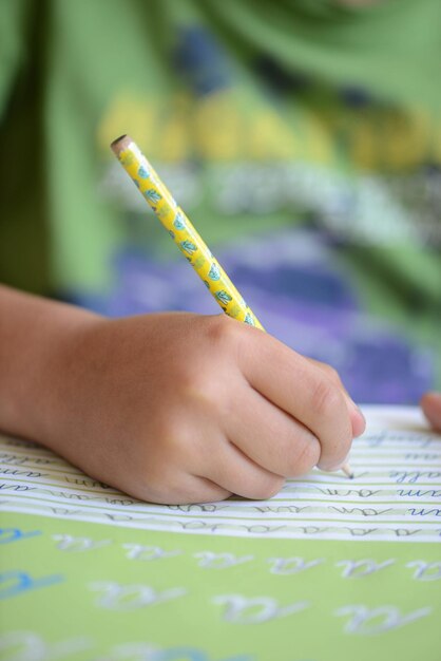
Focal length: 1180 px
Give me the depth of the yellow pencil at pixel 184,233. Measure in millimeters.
417
